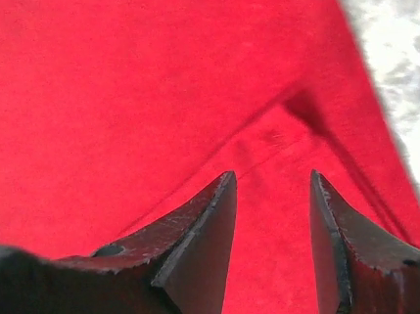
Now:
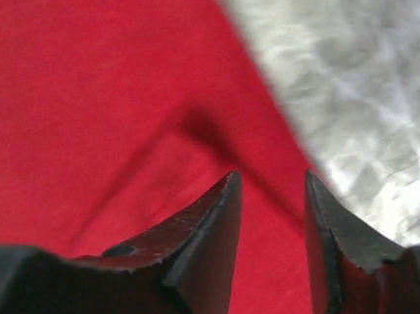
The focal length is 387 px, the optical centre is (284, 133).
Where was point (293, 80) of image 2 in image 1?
[390, 67]
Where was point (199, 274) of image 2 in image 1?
on the gripper
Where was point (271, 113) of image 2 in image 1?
[367, 95]
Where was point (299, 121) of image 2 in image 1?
[391, 105]
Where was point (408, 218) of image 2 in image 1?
out of view
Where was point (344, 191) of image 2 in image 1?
out of view
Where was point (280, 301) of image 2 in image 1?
hidden
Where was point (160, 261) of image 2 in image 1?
on the gripper
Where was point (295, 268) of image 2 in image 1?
hidden
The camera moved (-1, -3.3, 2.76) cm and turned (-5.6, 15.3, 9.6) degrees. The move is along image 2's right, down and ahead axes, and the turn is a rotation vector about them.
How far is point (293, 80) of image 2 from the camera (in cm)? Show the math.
In image 1: (390, 67)
Lens distortion: small
With the camera's turn undone = (390, 67) rotated by (5.6, -15.3, -9.6) degrees = (270, 22)
Shift in y = 22 - 80 = -58 px
Pixels from centre = 22 - 133 = -111 px
Depth = (focal length · move down - pixels from centre · move ahead) / shift = (387 · (-3.3) - (-111) · 2.76) / (-58) = (-1277.1 - (-306.36)) / (-58) = -970.74 / (-58) = 16.7 cm
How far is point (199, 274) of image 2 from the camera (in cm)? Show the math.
In image 1: it moves with the camera, so can't triangulate
Depth ≈ 8.5 cm
